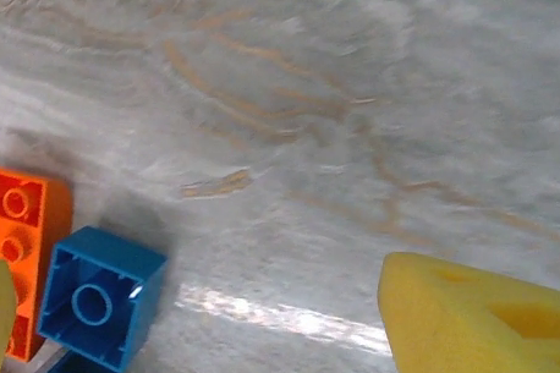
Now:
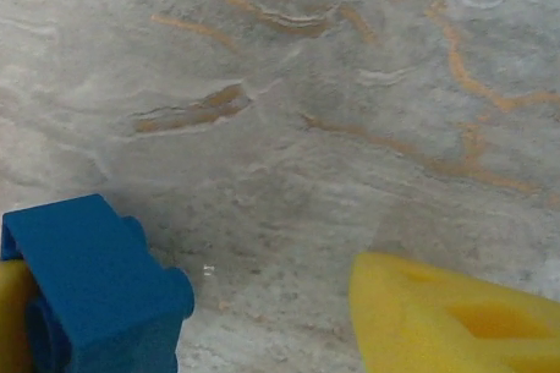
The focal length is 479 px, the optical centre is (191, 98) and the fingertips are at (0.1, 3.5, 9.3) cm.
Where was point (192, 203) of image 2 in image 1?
[218, 243]
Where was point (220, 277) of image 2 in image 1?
[235, 294]
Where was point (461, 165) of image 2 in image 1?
[385, 226]
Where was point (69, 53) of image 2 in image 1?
[143, 146]
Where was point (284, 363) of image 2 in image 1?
[277, 356]
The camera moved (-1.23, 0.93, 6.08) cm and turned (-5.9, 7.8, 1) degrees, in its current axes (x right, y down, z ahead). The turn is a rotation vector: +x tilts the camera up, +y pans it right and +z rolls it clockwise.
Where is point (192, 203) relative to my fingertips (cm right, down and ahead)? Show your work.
Same point in image 1: (218, 243)
Lens distortion: small
Without the rotation = (218, 243) rotated by (5.9, -7.8, -1) degrees = (155, 191)
Disparity in x = 155 - 192 = -37 px
Pixels from centre = 155 - 191 = -36 px
Depth = (focal length * move right - pixels from centre * move ahead) / disparity = (479 * (-1.23) - (-36) * 6.08) / (-37) = (-589.17 - (-218.88)) / (-37) = -370.29 / (-37) = 10.0 cm
Right of the camera = (x - centre x) * depth / focal length = (192 - 191) * 10.0 / 479 = 0.0 cm
Down from the camera = (y - centre y) * depth / focal length = (203 - 98) * 10.0 / 479 = 2.2 cm
Offset = (right, down, depth) - fingertips = (0.0, 2.2, 10.0) - (0.1, 3.5, 9.3) = (-0.1, -1.3, 0.7) cm
Would closing now pinch that exact spot? maybe
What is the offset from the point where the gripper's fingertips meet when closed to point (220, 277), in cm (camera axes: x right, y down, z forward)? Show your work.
Same point in image 1: (235, 294)
Lens distortion: small
Without the rotation = (235, 294) rotated by (5.9, -7.8, -1) degrees = (172, 238)
Disparity in x = 172 - 220 = -48 px
Pixels from centre = 172 - 191 = -19 px
Depth = (focal length * move right - pixels from centre * move ahead) / disparity = (479 * (-1.23) - (-19) * 6.08) / (-48) = (-589.17 - (-115.52)) / (-48) = -473.65 / (-48) = 9.9 cm
Right of the camera = (x - centre x) * depth / focal length = (220 - 191) * 9.9 / 479 = 0.6 cm
Down from the camera = (y - centre y) * depth / focal length = (277 - 98) * 9.9 / 479 = 3.7 cm
Offset = (right, down, depth) - fingertips = (0.6, 3.7, 9.9) - (0.1, 3.5, 9.3) = (0.5, 0.2, 0.6) cm
Would closing now pinch that exact spot? yes
